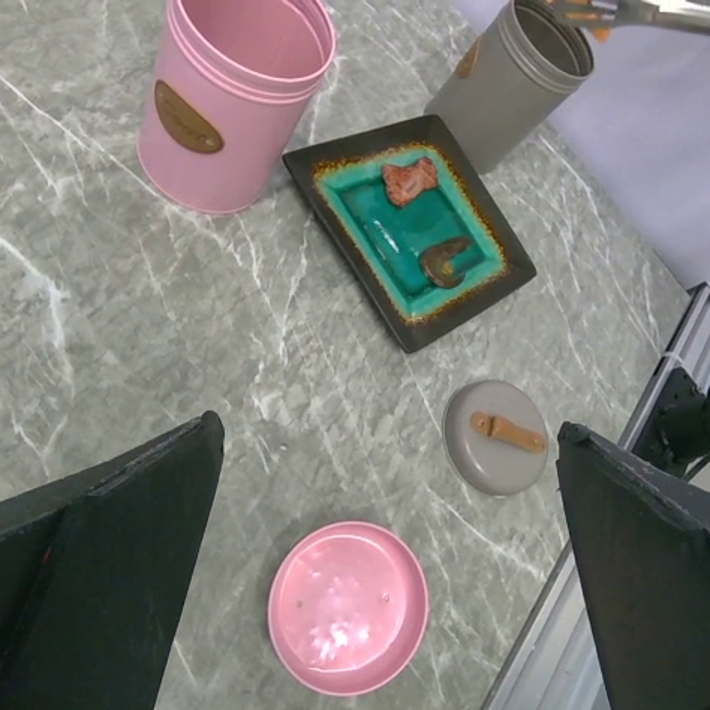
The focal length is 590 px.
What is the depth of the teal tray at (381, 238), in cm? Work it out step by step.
Real size: about 20.6 cm
Opposite edges: (357, 135), (473, 315)
Size in the image = sqrt((473 - 357)^2 + (315 - 135)^2) = 214 px
Distance from the camera = focal length * real size / size in the image = 590 * 20.6 / 214 = 56.8 cm
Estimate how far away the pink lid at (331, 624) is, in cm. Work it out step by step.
Real size: about 11.2 cm
Opposite edges: (288, 668), (408, 548)
Size in the image = sqrt((408 - 288)^2 + (668 - 548)^2) = 170 px
Distance from the camera = focal length * real size / size in the image = 590 * 11.2 / 170 = 38.9 cm
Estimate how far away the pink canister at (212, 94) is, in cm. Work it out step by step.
Real size: about 9.8 cm
Opposite edges: (153, 82), (301, 114)
Size in the image = sqrt((301 - 153)^2 + (114 - 82)^2) = 151 px
Distance from the camera = focal length * real size / size in the image = 590 * 9.8 / 151 = 38.3 cm
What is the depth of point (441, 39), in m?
0.727
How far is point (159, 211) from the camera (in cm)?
45.8
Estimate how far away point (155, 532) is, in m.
0.112
